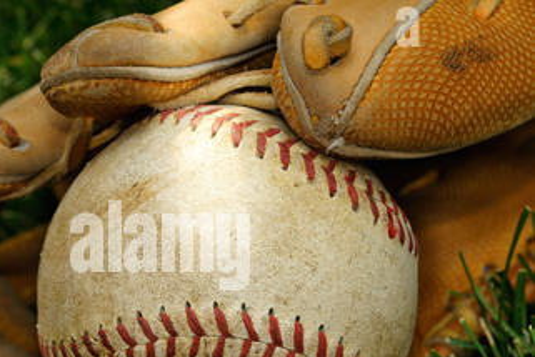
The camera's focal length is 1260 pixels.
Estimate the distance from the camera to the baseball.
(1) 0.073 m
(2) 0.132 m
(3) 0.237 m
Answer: 3
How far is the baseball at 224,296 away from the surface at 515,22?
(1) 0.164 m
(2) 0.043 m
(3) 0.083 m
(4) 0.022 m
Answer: 3
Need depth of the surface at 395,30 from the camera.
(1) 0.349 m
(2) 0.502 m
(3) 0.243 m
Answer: 3
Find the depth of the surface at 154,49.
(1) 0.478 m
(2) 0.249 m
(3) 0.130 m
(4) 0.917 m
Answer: 2
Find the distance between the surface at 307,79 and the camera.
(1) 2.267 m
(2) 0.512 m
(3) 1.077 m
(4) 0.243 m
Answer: 4
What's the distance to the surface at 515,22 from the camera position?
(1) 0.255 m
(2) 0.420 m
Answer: 1
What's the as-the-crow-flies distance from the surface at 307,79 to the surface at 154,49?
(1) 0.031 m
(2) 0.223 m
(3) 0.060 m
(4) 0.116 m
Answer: 1
